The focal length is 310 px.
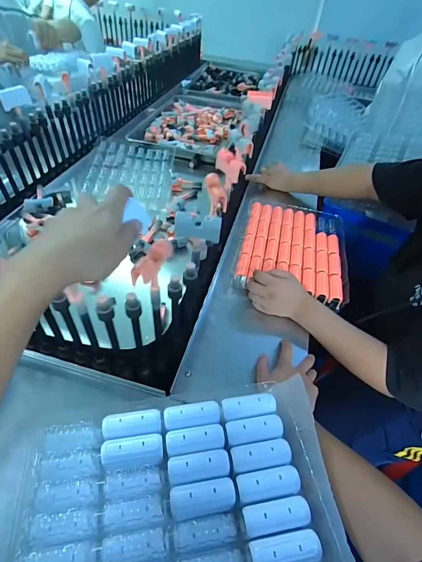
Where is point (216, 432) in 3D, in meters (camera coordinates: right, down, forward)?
(0.007, 0.202, 0.397)

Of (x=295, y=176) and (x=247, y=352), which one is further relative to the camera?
(x=295, y=176)

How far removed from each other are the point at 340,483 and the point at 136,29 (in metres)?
2.875

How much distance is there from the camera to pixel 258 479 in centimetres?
36.2

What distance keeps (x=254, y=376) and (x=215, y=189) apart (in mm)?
353

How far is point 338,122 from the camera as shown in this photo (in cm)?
136.8

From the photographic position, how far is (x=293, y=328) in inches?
26.38

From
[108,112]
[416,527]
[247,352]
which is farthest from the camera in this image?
[108,112]

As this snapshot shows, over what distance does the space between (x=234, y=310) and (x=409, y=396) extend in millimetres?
379

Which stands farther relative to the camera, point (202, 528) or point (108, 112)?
point (108, 112)

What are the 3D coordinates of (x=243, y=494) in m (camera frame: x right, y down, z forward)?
(0.038, 0.256, 0.353)

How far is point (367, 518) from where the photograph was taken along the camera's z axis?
0.308 metres

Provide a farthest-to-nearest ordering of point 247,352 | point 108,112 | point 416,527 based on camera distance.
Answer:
point 108,112
point 247,352
point 416,527

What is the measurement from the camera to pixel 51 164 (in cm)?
101.4

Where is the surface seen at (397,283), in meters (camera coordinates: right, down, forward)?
(0.485, 0.009, 0.807)

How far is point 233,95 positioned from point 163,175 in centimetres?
111.3

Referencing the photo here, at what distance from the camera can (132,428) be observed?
0.394m

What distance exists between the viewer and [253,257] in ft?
2.580

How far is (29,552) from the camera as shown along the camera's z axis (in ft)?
1.048

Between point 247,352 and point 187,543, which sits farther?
point 247,352

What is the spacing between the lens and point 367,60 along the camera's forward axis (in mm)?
2164

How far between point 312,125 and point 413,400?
4.049ft

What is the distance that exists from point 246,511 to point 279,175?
0.989m
